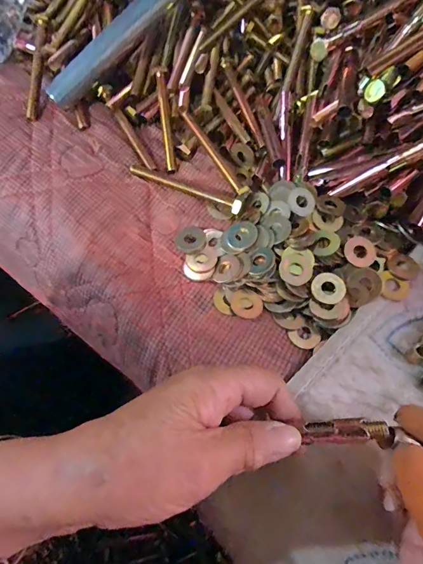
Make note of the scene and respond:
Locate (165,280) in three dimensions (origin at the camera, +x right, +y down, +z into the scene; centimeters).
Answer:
(-3.6, -0.1, 27.4)

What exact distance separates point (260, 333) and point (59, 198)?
0.672 ft

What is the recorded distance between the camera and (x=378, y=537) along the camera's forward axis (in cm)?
20.4

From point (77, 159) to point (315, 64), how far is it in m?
0.236

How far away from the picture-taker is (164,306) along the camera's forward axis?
265mm

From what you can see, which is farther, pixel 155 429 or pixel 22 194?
pixel 22 194

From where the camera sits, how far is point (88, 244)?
0.283 m

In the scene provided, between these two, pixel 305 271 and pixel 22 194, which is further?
pixel 22 194

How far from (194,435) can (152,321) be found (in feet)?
0.383

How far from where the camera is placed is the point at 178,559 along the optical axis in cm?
57.1

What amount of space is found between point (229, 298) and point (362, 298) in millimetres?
98

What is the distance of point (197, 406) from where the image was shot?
6.62 inches

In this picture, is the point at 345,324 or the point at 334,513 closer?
the point at 334,513

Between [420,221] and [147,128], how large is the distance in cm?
25.3

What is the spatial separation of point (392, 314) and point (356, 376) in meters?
0.057

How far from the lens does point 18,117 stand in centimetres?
33.1

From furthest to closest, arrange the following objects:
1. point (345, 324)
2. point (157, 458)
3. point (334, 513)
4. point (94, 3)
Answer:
1. point (94, 3)
2. point (345, 324)
3. point (334, 513)
4. point (157, 458)

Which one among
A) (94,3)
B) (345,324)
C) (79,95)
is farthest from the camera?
(94,3)

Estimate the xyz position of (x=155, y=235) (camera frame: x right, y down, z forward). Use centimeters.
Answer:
(-4.6, -3.8, 29.2)

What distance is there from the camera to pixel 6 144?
321 millimetres

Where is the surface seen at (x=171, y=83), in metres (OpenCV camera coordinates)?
(-0.037, -0.183, 0.327)

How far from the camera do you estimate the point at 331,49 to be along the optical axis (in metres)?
0.312

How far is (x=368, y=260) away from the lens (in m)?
0.272
